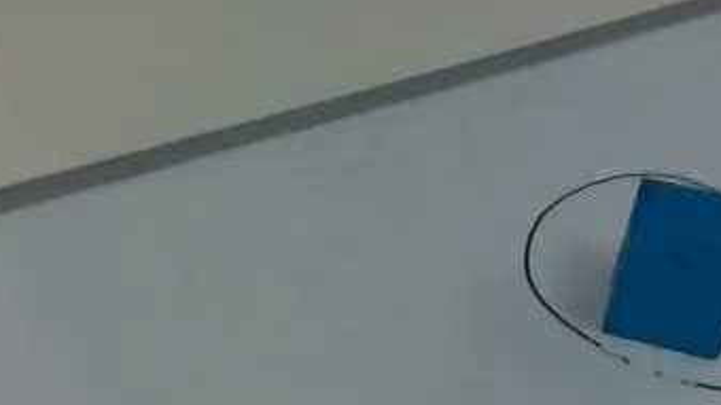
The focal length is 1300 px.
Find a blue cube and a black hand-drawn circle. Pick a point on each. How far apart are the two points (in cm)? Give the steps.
Blue cube: at (686, 259), depth ≈ 51.4 cm
Black hand-drawn circle: at (624, 359), depth ≈ 54.6 cm
Gap across the image ≈ 4.2 cm
Depth gap = 54.6 − 51.4 = 3.2 cm
Straight-line distance = √(gap across the image² + depth gap²) = √(4.2² + 3.2²) = 5.3 cm
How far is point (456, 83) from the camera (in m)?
0.68
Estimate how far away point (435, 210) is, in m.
0.61
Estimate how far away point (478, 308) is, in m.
0.56
